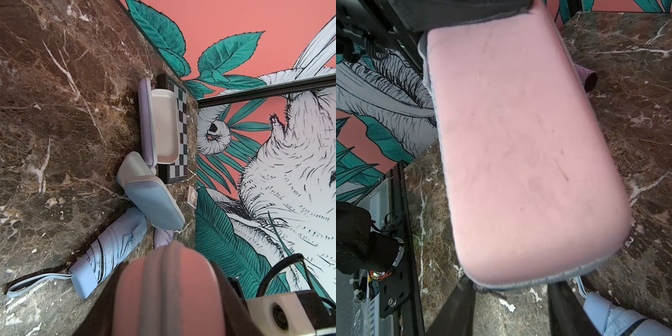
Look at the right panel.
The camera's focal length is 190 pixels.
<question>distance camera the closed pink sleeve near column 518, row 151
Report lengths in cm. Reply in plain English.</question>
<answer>Its depth is about 7.8 cm.</answer>
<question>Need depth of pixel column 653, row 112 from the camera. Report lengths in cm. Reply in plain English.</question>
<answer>Approximately 29.9 cm.</answer>
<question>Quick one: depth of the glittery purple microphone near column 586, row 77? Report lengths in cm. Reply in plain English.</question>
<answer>The depth is 36.5 cm.</answer>
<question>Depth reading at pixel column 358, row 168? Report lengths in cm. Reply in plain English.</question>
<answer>It's roughly 58.6 cm from the lens.</answer>
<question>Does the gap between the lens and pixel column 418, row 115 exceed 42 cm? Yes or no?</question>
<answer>yes</answer>
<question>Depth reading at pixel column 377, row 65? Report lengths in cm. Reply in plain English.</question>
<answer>Estimated at 47.8 cm.</answer>
